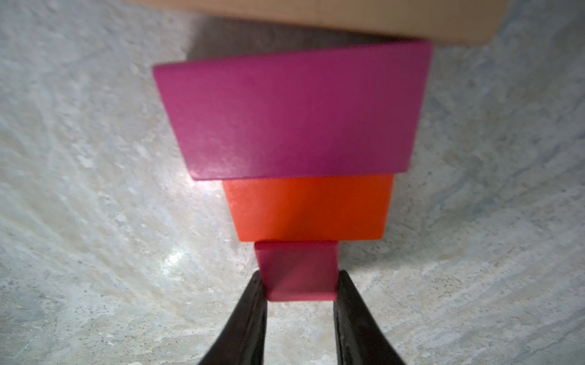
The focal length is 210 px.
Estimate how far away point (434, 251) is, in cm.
9.3
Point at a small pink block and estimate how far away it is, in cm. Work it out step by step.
Location: (297, 272)
Endpoints: (260, 271), (338, 271)
Size in pixels = 338 - 260 = 78 px
Physical size ≈ 3.1 cm
Distance from the camera = focal length * physical size / size in pixels = 210 * 3.1 / 78 = 8.3 cm
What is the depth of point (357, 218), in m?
0.07
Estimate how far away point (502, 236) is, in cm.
8.8
